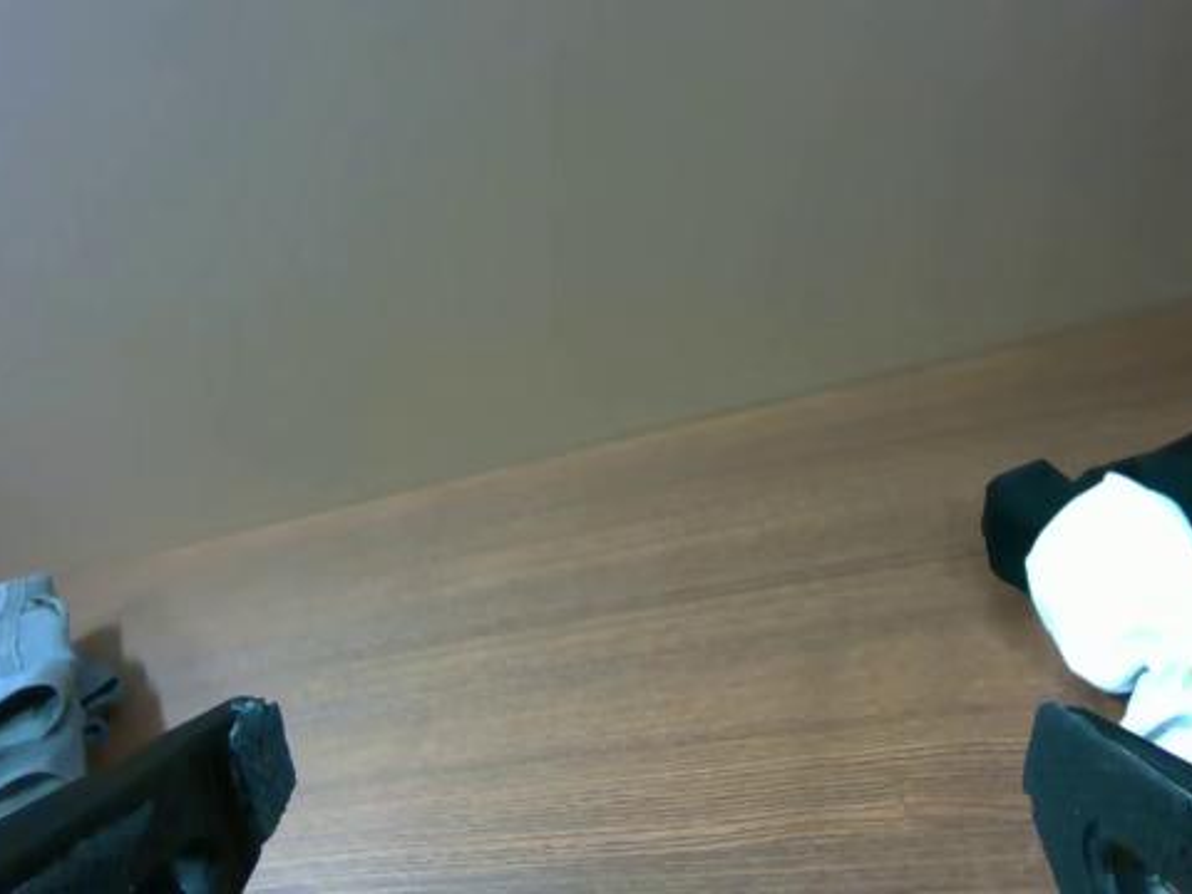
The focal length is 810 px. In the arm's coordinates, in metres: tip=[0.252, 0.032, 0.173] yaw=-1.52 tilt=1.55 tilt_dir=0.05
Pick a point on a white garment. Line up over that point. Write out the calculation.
White garment: at (1158, 636)
Going straight down, the gripper lands: below the image
Gap right in the image ≈ 0.134 m
Gap up in the image ≈ 0.156 m
Image right, in the arm's axes = (cos(yaw), sin(yaw)) = (cos(-1.52), sin(-1.52)) = (0.051, -0.999)
Image up, in the arm's axes = (-sin(yaw), cos(yaw)) = (0.999, 0.051)
Move = gap right × image right + gap up × image up = 0.134 × (0.051, -0.999) + 0.156 × (0.999, 0.051) = (0.163, -0.126) m
New position = tip + move = (0.252, 0.032) + (0.163, -0.126) = (0.415, -0.094) m
Distance to move = √(0.163² + (-0.126)²) = 0.206 m
Lined up before moving (within 0.02 m)? 0.206 ≥ 0.02, so no
